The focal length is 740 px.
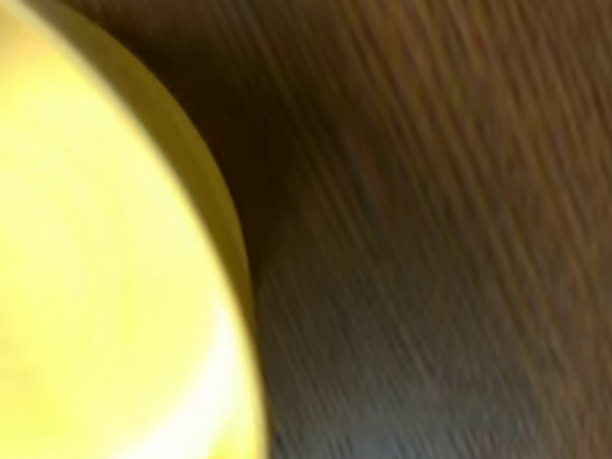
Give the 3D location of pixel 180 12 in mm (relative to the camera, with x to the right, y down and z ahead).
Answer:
(-19, -33, 115)

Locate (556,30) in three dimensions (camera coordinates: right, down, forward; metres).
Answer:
(0.037, -0.029, 0.108)

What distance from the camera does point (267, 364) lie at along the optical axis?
5.18 inches

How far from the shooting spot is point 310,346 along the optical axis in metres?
0.129

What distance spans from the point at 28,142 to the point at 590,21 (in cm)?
8.8

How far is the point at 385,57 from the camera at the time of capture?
11.3cm

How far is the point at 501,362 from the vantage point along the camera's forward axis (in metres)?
0.125

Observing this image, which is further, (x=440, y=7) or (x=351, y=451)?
(x=351, y=451)

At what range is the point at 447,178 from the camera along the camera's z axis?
0.383ft

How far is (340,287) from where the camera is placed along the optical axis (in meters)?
0.125

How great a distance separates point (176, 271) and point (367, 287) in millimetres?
32

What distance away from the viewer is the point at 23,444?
0.452 ft

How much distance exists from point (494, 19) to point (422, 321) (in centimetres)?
5.0

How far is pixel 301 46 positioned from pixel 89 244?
0.155ft

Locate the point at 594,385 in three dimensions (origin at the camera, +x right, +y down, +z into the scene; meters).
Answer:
(0.050, 0.027, 0.124)

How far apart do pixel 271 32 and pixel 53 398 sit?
0.075 meters

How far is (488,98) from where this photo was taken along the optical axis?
0.112 m

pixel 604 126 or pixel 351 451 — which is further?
pixel 351 451

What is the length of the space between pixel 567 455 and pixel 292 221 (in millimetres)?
65

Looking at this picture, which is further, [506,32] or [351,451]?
[351,451]

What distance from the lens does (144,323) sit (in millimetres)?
127
